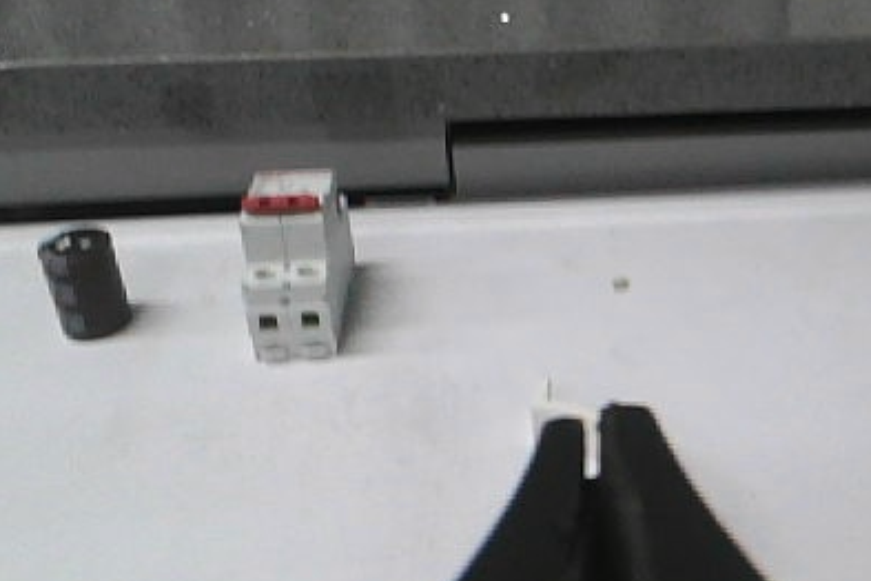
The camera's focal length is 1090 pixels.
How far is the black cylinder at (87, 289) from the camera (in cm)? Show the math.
True size ~ 4.9 cm
Opposite edges: (70, 232), (102, 336)
Size in pixels = sqrt((102 - 70)**2 + (336 - 232)**2) = 109 px
Distance from the camera = focal length * true size / size in pixels = 1090 * 4.9 / 109 = 49.0 cm
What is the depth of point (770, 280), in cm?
54.0
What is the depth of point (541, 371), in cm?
47.8
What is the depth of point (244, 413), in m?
0.455
